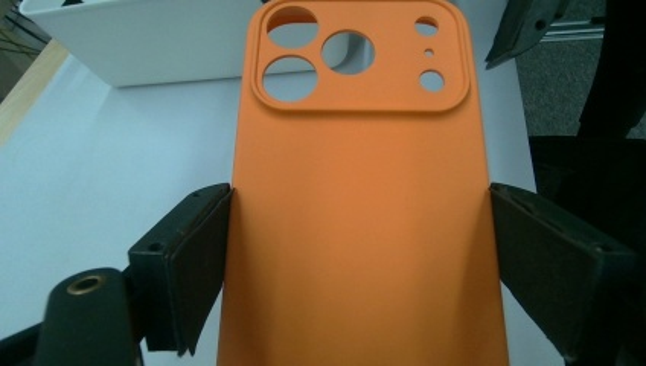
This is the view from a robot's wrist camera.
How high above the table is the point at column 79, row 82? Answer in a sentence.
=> It's 0.0 centimeters up.
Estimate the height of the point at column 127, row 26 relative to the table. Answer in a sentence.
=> Its height is 7.2 centimeters.
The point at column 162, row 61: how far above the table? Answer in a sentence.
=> Its height is 3.3 centimeters.
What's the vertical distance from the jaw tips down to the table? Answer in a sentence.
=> The tips are 10.9 centimeters up.
